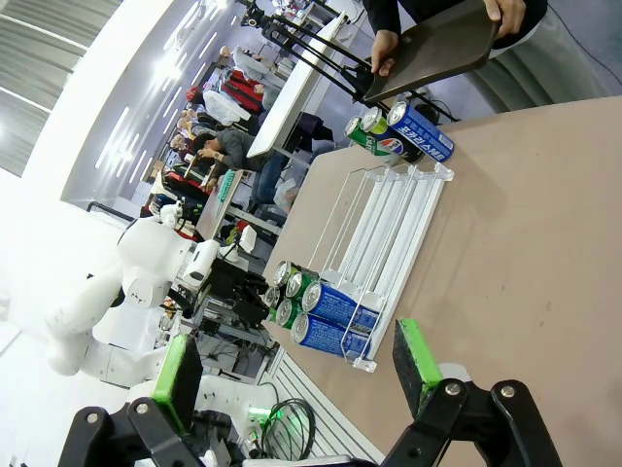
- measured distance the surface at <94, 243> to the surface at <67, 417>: 6 ft.
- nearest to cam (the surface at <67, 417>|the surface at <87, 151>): The surface at <67, 417>.
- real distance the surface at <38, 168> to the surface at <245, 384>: 12 ft.
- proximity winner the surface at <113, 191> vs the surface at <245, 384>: The surface at <245, 384>.
